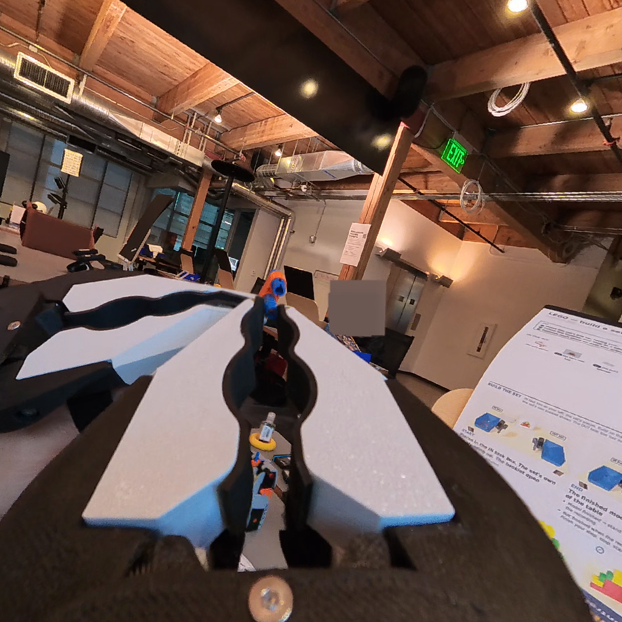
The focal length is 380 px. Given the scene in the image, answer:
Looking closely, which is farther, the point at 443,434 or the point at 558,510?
the point at 558,510

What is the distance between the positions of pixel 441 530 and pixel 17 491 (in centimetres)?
20.7

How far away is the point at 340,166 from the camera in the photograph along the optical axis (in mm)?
4961

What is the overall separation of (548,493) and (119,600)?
55.7 centimetres

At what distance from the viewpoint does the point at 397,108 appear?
360.0cm

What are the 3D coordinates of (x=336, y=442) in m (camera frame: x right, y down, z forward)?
(0.005, 0.027, 0.077)

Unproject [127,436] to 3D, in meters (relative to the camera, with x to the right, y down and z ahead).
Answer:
(-0.039, 0.026, 0.074)

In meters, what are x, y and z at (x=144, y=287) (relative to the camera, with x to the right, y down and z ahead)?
(-0.081, -0.011, 0.177)

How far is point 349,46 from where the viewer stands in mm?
3309

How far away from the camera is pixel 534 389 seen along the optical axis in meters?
0.540

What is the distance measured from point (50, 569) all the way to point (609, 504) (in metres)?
0.564

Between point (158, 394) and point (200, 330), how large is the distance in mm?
71

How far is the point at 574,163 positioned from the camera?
489.2 cm

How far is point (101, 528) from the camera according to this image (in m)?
0.057

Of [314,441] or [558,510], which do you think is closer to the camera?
[314,441]

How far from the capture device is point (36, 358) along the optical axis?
0.484 feet

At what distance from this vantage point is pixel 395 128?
384.0 cm

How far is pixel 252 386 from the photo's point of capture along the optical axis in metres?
0.109

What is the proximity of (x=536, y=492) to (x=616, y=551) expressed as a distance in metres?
0.083

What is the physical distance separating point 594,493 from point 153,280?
0.531 m
